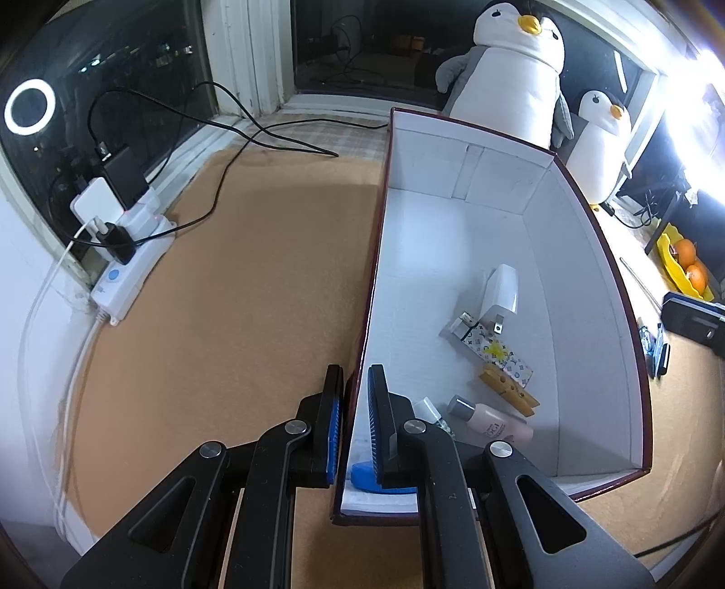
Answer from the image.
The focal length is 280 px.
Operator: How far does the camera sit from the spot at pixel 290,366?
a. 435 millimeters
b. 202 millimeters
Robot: b
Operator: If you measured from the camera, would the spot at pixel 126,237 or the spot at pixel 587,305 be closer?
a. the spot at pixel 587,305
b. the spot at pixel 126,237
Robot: a
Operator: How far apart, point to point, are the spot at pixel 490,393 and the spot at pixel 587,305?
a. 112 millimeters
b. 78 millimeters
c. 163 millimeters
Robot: a
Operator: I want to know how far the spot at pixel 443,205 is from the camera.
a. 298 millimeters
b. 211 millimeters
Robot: a
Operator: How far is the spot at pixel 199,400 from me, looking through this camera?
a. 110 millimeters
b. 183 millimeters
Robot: b
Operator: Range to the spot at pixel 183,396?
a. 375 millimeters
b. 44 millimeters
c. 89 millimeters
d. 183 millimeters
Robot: d
